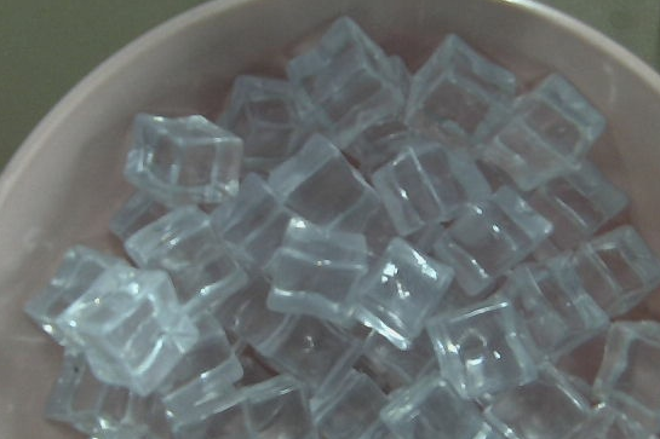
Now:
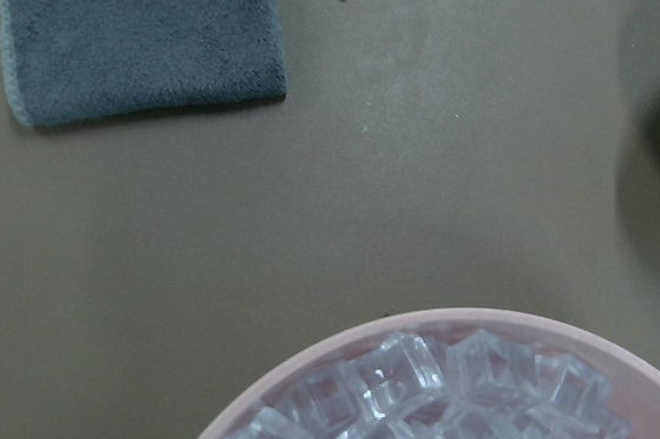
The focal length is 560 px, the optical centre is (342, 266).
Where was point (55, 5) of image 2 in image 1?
out of view
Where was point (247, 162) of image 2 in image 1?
out of view
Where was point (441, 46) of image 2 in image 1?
out of view
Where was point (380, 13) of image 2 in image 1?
out of view
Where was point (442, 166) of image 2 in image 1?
out of view
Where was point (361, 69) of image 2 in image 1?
out of view
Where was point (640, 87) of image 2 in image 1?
out of view
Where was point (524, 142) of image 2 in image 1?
out of view
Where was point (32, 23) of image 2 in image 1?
out of view
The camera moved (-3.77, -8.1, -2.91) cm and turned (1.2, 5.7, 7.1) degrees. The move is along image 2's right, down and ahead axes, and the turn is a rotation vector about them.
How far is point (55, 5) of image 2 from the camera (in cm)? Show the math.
In image 1: out of view, so can't triangulate
Depth ≈ 25.5 cm
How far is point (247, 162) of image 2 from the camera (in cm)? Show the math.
In image 1: out of view, so can't triangulate
Depth ≈ 26.5 cm
